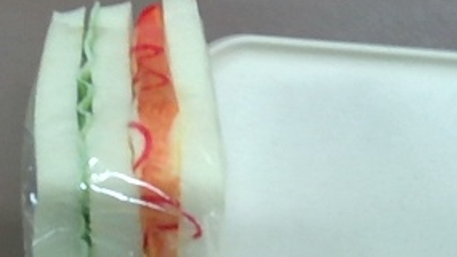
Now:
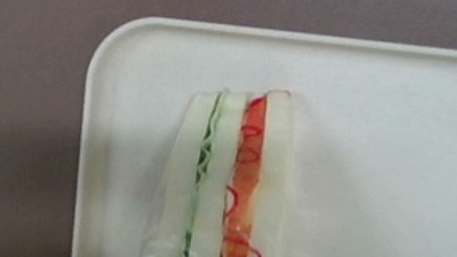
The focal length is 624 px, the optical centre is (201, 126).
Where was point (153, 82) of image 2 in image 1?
[242, 103]
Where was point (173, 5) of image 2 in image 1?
[262, 24]
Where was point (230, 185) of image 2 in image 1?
moved
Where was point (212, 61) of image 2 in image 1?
[304, 80]
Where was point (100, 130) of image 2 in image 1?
hidden
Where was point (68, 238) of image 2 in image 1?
out of view
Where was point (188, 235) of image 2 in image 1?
moved
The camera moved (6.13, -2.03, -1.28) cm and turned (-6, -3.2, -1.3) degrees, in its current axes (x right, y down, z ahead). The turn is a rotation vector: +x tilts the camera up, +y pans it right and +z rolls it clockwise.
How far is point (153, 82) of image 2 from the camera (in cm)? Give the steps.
Match in image 1: (242, 103)
Lens distortion: small
Without the rotation = (242, 103) rotated by (6, 3.2, 1.3) degrees = (279, 38)
Parallax in x = 279 - 153 = 126 px
Pixels from centre = 279 - 201 = 78 px
Depth = (focal length × move right - pixels from centre × move ahead) / parallax = (624 × 6.13 - 78 × (-1.28)) / 126 = (3825.12 - (-99.84)) / 126 = 3924.96 / 126 = 31.2 cm
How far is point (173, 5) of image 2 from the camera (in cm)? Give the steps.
Match in image 1: (262, 24)
Lens distortion: small
Without the rotation = (262, 24) rotated by (6, 3.2, 1.3) degrees = (302, -44)
Parallax in x = 302 - 173 = 129 px
Pixels from centre = 302 - 201 = 101 px
Depth = (focal length × move right - pixels from centre × move ahead) / parallax = (624 × 6.13 - 101 × (-1.28)) / 129 = (3825.12 - (-129.28)) / 129 = 3954.4 / 129 = 30.7 cm
